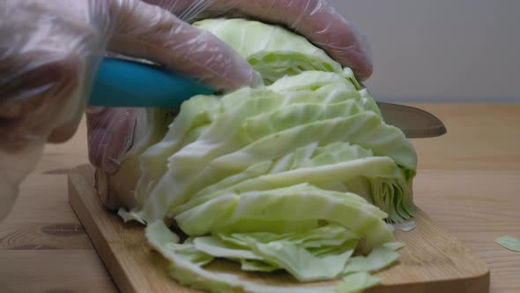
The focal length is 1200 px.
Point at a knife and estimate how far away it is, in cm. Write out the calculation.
Location: (181, 89)
Edge pixels: (96, 78), (442, 123)
Size in the image = sqrt((442 - 96)^2 + (123 - 78)^2) = 349 px
Physical size: about 25.0 cm
Depth = focal length * physical size / size in the image = 1200 * 25.0 / 349 = 86.0 cm
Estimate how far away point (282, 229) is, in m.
0.83
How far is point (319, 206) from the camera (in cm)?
82.2
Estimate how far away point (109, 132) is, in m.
0.93
